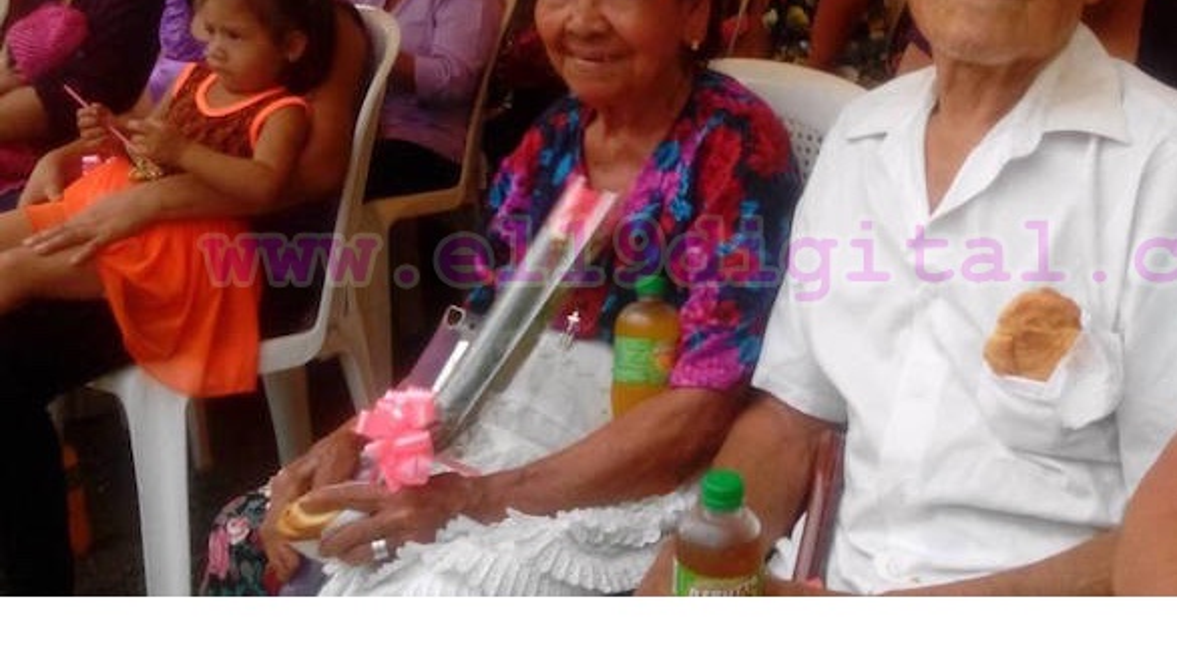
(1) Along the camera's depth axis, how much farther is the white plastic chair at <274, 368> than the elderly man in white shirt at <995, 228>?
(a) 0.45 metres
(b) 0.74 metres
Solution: a
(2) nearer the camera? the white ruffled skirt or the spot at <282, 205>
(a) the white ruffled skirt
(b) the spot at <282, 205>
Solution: a
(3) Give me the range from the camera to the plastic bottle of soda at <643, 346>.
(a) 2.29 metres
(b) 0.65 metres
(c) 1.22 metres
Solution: a
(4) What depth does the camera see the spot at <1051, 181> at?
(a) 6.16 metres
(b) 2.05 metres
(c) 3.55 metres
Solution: b
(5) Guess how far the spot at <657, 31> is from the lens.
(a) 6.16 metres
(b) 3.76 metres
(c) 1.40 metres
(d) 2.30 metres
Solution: d
